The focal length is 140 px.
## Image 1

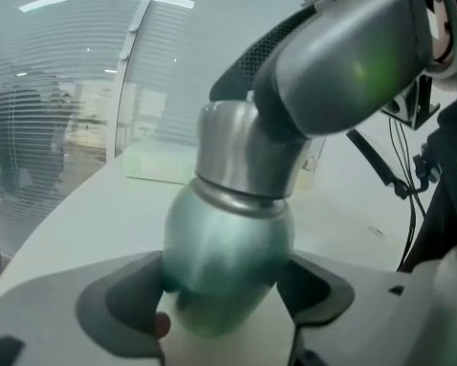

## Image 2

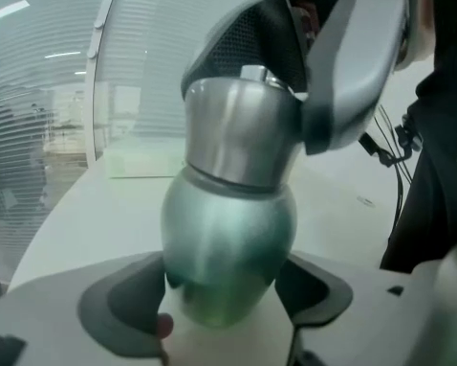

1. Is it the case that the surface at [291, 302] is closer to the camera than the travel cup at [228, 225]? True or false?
False
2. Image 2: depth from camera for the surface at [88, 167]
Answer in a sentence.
It's 37.4 cm away.
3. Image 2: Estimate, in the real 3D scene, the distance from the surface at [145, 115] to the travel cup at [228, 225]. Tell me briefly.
52.4 cm
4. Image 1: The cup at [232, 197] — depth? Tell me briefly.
6.1 cm, roughly.
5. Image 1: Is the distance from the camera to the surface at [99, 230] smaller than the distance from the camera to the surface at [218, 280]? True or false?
False
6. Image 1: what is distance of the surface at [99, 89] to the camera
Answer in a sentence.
It's about 32.7 cm away.
